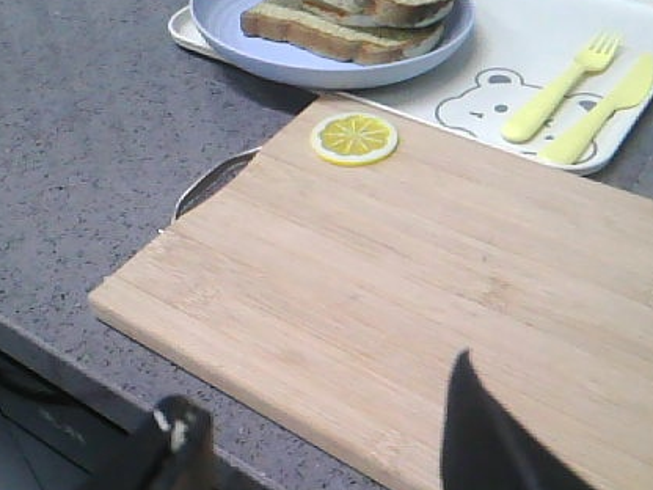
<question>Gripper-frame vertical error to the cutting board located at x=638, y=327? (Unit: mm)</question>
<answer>109 mm down</answer>
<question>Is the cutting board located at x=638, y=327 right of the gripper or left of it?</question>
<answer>Right</answer>
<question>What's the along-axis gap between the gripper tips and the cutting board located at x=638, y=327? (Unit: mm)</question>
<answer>Approximately 252 mm</answer>
